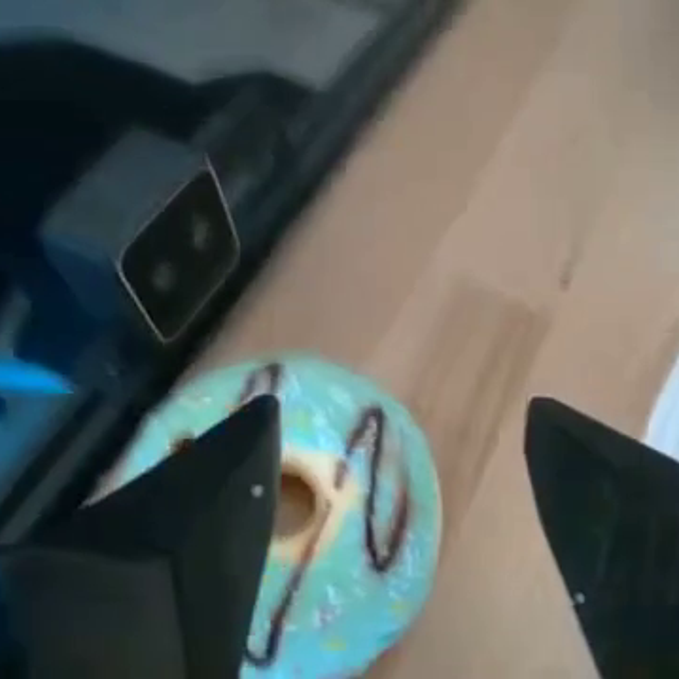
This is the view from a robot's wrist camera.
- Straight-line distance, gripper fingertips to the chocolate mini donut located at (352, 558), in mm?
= 44
